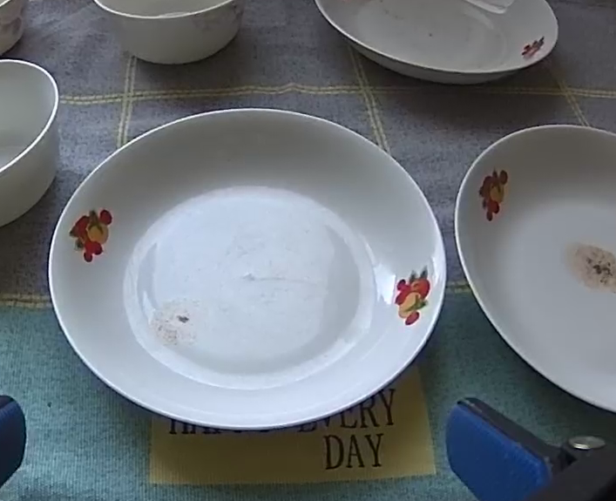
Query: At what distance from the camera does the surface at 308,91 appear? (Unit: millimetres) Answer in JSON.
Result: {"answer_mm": 408}
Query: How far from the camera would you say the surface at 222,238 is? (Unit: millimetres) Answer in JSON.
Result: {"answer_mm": 324}
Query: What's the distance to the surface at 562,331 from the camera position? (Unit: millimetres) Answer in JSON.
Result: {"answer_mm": 301}
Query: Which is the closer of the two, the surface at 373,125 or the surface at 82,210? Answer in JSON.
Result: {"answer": "surface at 82,210"}
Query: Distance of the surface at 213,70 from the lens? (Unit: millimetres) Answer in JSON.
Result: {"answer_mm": 417}
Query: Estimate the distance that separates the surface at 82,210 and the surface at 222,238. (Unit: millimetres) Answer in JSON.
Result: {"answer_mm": 71}
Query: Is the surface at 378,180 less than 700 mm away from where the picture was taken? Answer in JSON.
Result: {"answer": true}
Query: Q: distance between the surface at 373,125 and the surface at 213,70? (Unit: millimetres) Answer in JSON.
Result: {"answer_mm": 115}
